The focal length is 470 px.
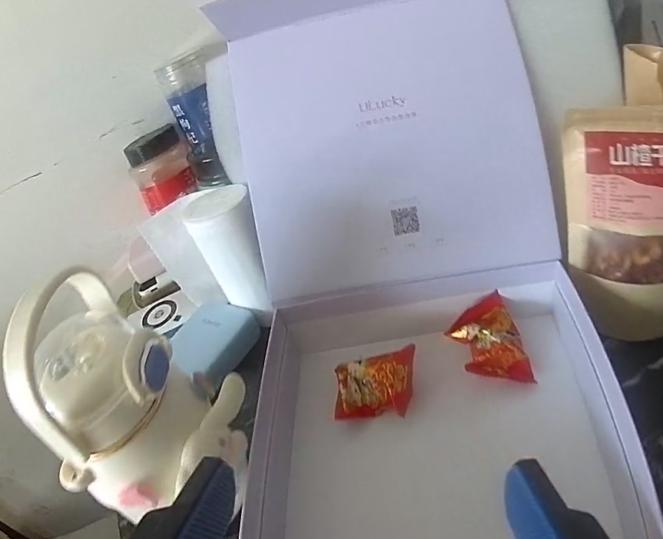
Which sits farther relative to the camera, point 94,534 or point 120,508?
point 94,534

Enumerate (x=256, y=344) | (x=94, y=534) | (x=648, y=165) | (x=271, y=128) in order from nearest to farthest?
(x=648, y=165) → (x=271, y=128) → (x=256, y=344) → (x=94, y=534)

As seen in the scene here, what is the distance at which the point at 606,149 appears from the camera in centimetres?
25.1

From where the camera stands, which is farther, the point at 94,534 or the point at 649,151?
the point at 94,534

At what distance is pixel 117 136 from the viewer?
46.2 centimetres

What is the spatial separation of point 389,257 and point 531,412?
0.484 feet

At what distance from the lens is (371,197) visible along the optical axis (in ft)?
1.100

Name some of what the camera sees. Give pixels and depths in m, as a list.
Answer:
- brown snack pouch (642, 223): 0.261 m
- white cartoon bottle (110, 409): 0.203 m
- white box (618, 409): 0.222 m

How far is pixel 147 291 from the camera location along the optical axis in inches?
19.29

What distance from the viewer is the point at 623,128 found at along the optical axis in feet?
0.790

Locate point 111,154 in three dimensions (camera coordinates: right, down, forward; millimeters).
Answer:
(-241, -131, 467)

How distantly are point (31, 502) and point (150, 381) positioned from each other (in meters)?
0.704

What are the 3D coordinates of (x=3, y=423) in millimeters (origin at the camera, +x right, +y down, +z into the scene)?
(-497, 206, 553)

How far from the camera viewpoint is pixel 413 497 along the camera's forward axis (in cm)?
26.4

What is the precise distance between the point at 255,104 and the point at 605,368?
306 mm

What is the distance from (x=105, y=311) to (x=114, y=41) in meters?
0.327

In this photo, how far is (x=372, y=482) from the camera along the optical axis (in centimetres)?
28.0

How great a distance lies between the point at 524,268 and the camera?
324 mm
